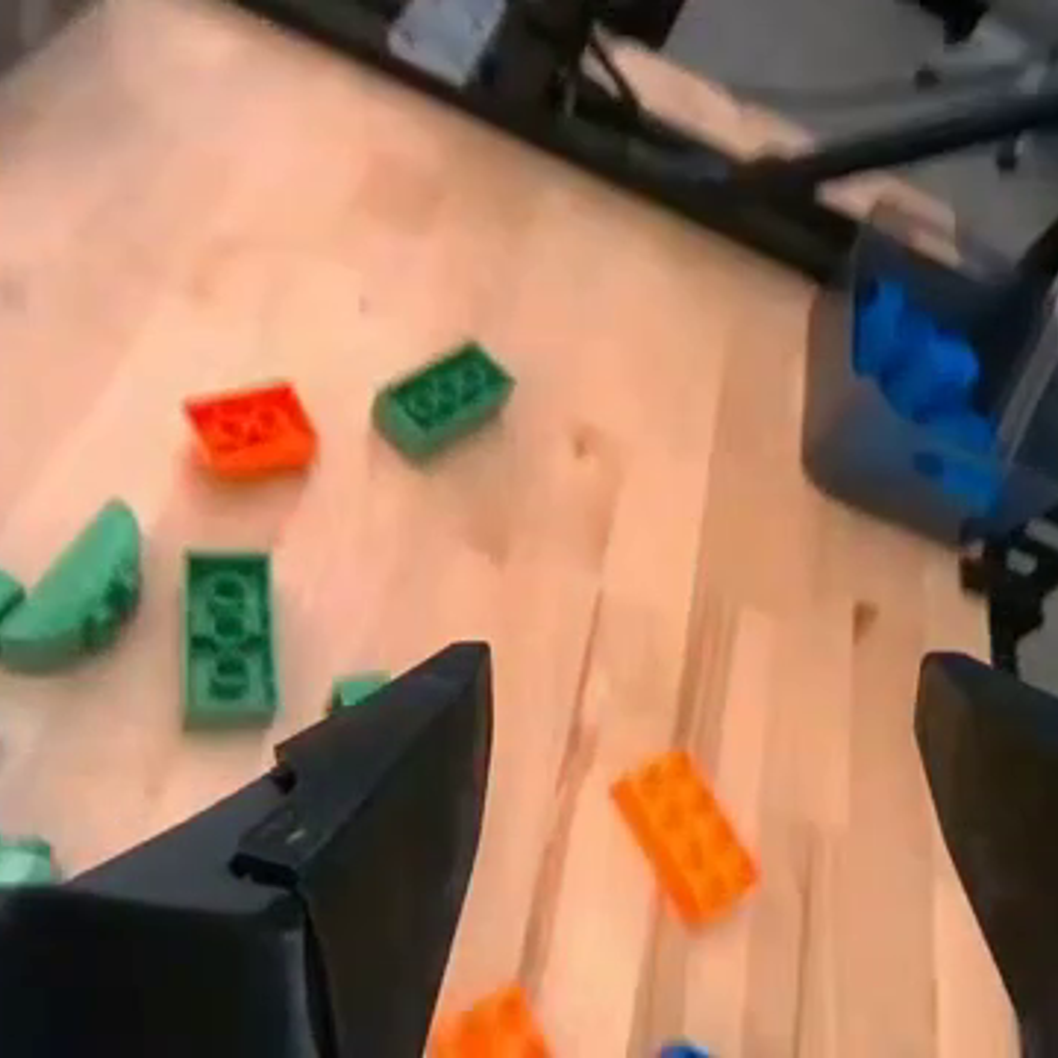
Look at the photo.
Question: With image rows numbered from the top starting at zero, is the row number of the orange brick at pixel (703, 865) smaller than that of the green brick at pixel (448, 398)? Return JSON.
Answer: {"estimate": "no"}

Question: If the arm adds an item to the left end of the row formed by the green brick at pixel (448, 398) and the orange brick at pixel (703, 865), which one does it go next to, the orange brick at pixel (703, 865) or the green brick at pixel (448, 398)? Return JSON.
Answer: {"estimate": "the green brick"}

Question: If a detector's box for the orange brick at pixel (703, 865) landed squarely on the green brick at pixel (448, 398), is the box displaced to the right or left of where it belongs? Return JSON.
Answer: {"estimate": "left"}

